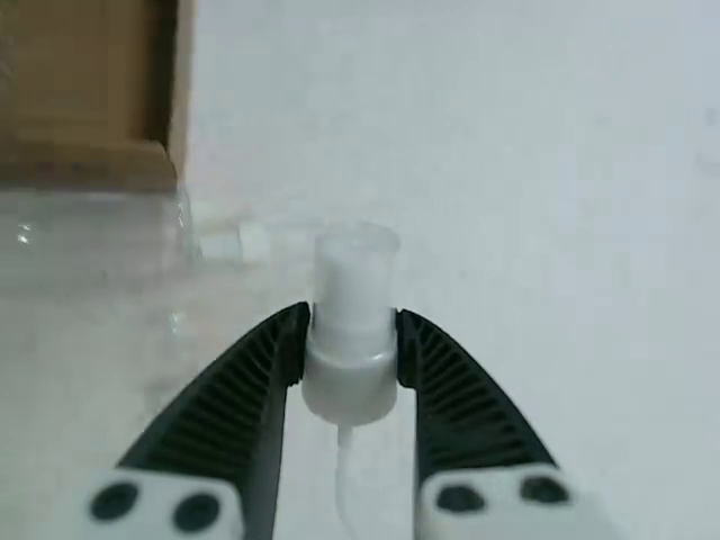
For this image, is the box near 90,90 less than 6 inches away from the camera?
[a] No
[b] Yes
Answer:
a
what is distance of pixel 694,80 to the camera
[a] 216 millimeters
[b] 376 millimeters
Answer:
b
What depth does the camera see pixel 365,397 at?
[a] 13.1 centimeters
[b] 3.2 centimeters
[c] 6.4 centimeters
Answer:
a
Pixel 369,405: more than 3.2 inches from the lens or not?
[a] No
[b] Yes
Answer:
b
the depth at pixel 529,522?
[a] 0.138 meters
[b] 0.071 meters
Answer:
b
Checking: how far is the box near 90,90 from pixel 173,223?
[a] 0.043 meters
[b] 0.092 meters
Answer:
b
